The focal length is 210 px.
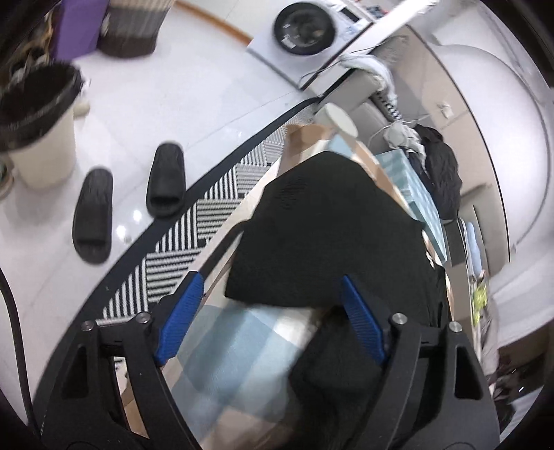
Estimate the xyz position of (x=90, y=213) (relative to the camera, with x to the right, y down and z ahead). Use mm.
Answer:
(-508, -14, 451)

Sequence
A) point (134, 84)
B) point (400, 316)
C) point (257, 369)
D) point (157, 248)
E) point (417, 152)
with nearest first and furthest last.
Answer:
1. point (400, 316)
2. point (257, 369)
3. point (157, 248)
4. point (134, 84)
5. point (417, 152)

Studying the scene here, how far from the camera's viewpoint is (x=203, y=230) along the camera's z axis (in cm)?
69.7

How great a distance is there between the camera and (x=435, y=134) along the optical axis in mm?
1460

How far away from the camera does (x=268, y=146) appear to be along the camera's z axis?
3.560 ft

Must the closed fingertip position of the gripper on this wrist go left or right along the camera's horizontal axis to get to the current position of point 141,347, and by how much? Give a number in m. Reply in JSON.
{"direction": "left", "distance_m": 0.041}

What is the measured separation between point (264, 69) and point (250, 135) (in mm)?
956

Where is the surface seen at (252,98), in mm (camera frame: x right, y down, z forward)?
(-99, -772, 1217)

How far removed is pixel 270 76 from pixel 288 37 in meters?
0.402

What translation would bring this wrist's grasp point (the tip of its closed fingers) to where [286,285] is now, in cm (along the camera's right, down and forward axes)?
(1.4, 1.5, 2.4)

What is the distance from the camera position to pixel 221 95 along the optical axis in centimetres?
106.1

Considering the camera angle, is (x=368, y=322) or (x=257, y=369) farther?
(x=257, y=369)

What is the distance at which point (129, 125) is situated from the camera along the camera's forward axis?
2.190 feet

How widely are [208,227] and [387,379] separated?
2.343 feet

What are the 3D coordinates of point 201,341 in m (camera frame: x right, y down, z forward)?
(-0.050, 0.093, 0.135)

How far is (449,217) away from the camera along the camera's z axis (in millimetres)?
1303

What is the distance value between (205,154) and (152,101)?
0.396 m

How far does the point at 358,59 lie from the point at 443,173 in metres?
1.128

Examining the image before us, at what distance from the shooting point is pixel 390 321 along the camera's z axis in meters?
0.064

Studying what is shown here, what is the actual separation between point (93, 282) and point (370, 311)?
0.651m

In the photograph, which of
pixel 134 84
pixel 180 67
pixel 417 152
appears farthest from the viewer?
pixel 417 152

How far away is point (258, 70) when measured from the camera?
4.726 ft

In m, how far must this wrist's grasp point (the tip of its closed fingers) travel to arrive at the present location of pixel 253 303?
0.032

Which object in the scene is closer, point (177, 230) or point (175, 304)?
point (175, 304)

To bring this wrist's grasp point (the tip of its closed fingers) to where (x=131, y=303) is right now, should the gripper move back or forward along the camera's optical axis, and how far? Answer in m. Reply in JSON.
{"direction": "forward", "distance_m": 0.339}

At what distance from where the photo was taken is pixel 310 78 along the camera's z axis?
4.795 ft

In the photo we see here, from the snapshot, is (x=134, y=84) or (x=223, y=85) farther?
(x=223, y=85)
